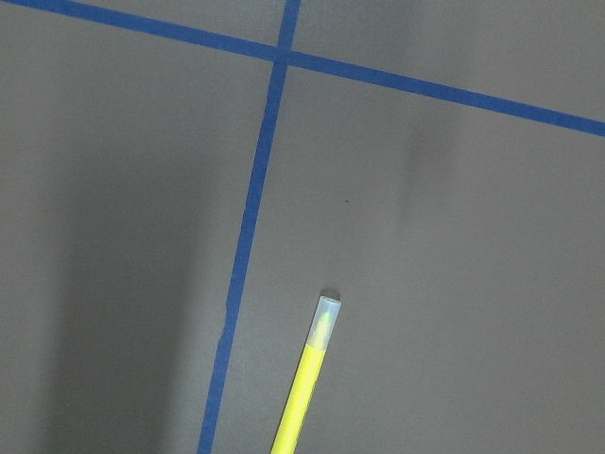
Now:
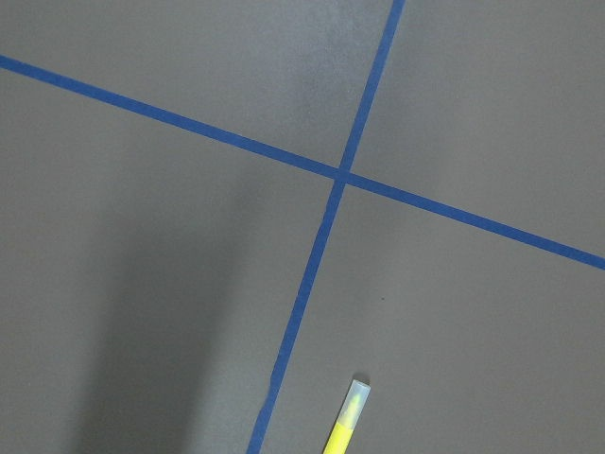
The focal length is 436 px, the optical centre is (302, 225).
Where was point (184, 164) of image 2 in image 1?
[84, 63]
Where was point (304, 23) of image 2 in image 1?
out of view
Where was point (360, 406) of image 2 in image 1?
[331, 324]
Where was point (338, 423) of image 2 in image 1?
[308, 345]
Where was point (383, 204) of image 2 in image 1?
[336, 87]
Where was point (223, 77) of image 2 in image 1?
out of view
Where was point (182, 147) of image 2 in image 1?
[78, 42]
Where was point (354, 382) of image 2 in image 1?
[322, 299]
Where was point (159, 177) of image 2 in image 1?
[56, 84]
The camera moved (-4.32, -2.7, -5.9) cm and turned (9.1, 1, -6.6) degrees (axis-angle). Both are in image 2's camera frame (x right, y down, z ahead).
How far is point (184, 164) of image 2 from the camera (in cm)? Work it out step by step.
Match in image 1: (84, 63)
Lens distortion: small
With the camera's turn undone = (84, 63) rotated by (-9.1, -1, 6.6) degrees = (101, 114)
Parallax in x = 101 - 184 = -83 px
Pixels from centre = 101 - 302 = -201 px
Depth = (focal length * move right - pixels from centre * move ahead) / parallax = (436 * (-4.32) - (-201) * (-5.9)) / (-83) = (-1883.52 - 1185.9) / (-83) = -3069.42 / (-83) = 37.0 cm
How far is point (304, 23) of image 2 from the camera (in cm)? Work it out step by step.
Match in image 1: out of view, so can't triangulate
Depth by eye: about 38.7 cm
